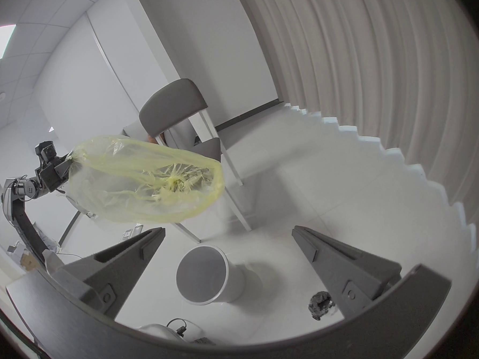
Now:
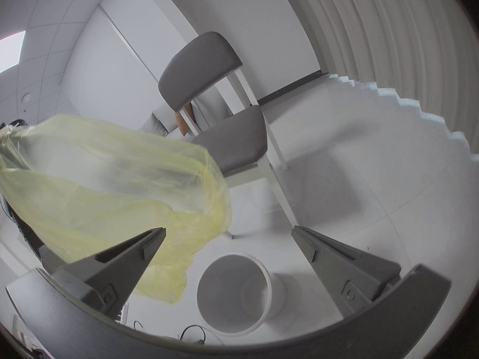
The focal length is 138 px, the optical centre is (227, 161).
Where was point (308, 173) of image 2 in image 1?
[258, 188]
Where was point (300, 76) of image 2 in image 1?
[260, 103]
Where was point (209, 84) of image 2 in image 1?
[181, 119]
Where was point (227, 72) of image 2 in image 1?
[195, 111]
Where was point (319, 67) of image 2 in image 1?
[277, 96]
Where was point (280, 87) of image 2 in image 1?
[242, 113]
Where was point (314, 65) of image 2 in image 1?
[272, 94]
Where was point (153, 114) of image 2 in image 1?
[124, 130]
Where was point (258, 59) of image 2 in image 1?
[224, 87]
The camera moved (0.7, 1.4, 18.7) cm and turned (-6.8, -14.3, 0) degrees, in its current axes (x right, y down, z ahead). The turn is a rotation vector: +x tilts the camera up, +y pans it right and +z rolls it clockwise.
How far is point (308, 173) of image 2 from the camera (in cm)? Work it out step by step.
In image 1: (258, 188)
Lens distortion: too large to triangulate
Depth by eye ≈ 66.1 cm
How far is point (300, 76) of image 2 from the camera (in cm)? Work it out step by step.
In image 1: (260, 103)
Lens distortion: too large to triangulate
Depth by eye ≈ 151.4 cm
